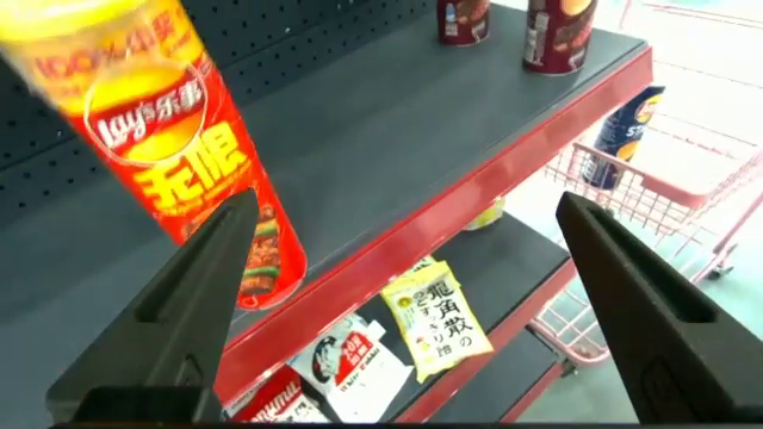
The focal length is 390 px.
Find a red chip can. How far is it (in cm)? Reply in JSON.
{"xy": [179, 155], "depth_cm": 19.2}
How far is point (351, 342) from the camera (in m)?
0.643
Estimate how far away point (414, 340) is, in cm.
65.1
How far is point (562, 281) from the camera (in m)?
0.751
